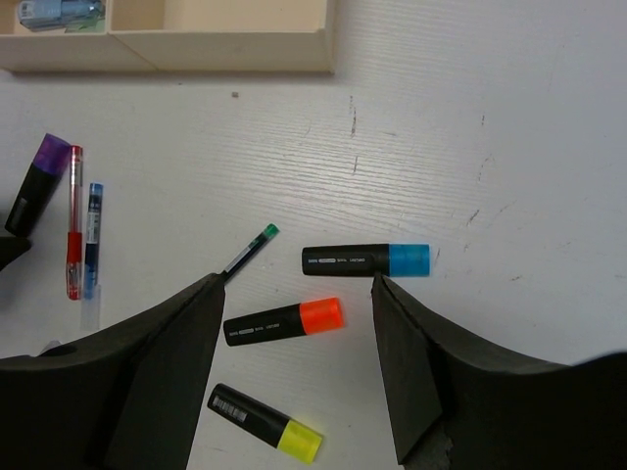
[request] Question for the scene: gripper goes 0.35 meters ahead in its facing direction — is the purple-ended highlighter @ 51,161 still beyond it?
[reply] no
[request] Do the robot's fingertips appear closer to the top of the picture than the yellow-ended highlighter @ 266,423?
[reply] yes
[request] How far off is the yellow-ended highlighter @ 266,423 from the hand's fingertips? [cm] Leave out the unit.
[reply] 23.0
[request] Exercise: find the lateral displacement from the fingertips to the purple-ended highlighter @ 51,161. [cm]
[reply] left: 24.6
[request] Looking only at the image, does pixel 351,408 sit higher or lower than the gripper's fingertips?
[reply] lower
